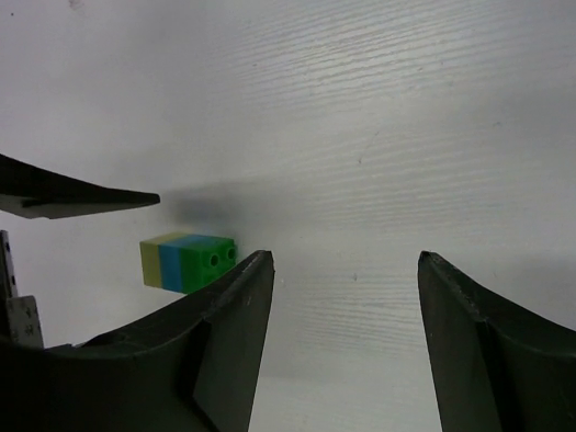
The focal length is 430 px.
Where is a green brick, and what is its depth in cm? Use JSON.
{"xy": [207, 259], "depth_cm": 27.4}
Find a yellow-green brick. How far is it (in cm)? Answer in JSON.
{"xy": [148, 246], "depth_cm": 29.1}
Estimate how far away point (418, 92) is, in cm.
21.9
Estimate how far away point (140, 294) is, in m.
0.352
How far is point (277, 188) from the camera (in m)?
0.270
